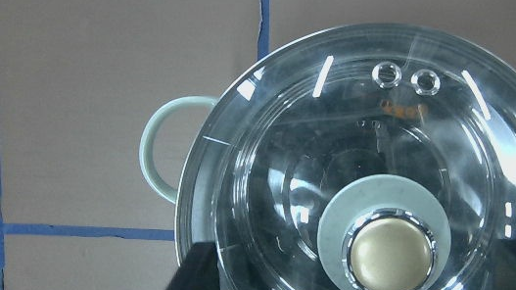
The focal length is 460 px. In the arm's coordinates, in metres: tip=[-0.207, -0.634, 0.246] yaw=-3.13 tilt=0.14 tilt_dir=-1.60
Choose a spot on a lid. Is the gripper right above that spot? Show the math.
Lid: pixel (336, 237)
Spot straight below the gripper: (347, 213)
Gap right in the picture ≈ -0.005 m
Gap up in the picture ≈ -0.013 m
Picture right, in the arm's axes = (cos(yaw), sin(yaw)) = (cos(-3.13), sin(-3.13)) = (-1.000, -0.012)
Picture up, in the arm's axes = (-sin(yaw), cos(yaw)) = (0.012, -1.000)
Move = gap right × picture right + gap up × picture up = -0.005 × (-1.000, -0.012) + (-0.013) × (0.012, -1.000) = (0.005, 0.013) m
Target = tip + move = (-0.207, -0.634) + (0.005, 0.013) = (-0.202, -0.621) m
Distance to move = √(0.005² + 0.013²) = 0.014 m
Lined up (within 0.02 m)? 0.014 < 0.02, so yes
